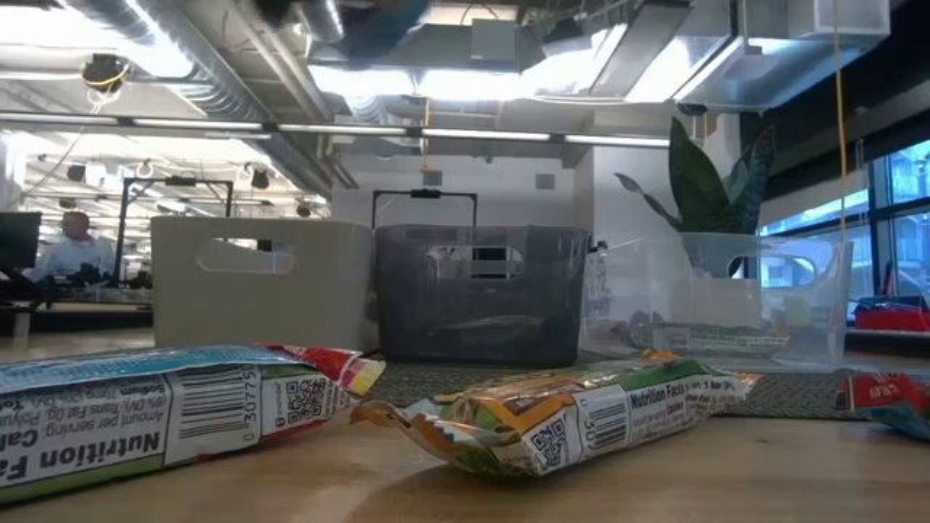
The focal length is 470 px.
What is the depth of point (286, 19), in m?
0.264
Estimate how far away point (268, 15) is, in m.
0.263
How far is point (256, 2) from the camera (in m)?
0.251
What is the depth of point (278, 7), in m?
0.250
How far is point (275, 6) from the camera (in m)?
0.249
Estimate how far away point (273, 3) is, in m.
0.247
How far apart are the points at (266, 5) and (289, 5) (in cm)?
3.1
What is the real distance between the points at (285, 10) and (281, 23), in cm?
1.3
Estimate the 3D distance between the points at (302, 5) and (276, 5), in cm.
3.3
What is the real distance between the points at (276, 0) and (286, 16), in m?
0.014
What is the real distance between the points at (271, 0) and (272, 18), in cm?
2.0
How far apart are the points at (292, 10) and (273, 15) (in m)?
0.020
